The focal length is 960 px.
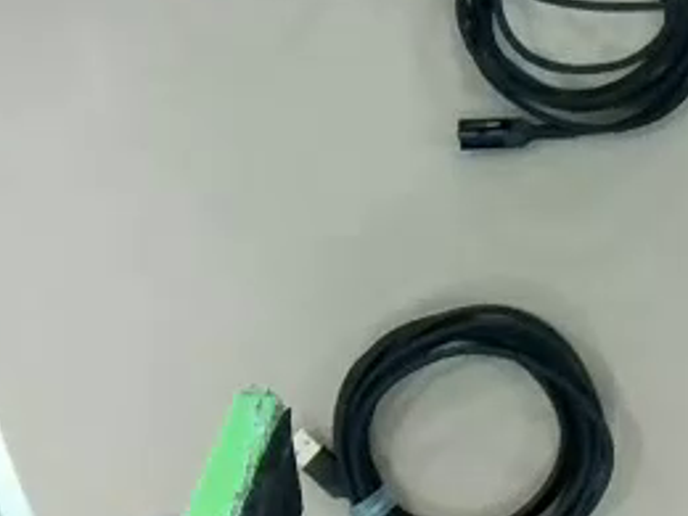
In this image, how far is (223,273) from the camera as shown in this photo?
45.8 centimetres

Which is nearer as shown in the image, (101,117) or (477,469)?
(477,469)

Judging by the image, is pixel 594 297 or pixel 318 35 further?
pixel 318 35

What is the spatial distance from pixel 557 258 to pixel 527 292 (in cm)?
2.1

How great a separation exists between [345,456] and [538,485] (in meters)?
0.089

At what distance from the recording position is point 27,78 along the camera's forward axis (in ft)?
1.583

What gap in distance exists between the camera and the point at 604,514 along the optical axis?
0.422m

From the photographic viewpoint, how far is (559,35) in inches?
17.38

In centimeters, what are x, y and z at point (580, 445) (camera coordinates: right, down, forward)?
(10.1, 8.3, 40.6)

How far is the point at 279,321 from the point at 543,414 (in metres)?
0.130

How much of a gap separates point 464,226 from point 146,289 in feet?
0.513

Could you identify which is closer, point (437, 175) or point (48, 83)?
point (437, 175)

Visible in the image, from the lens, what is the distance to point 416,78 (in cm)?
45.0

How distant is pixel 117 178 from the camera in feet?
1.541

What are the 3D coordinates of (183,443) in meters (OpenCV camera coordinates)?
(-0.078, 0.089, 0.455)

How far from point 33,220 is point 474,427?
241mm

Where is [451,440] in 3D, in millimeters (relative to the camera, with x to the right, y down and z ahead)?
(47, 84, 436)

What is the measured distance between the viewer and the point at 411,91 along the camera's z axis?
1.478ft

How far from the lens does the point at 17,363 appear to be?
47.1 centimetres

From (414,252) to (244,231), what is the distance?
0.081 meters

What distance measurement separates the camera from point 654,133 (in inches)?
16.97
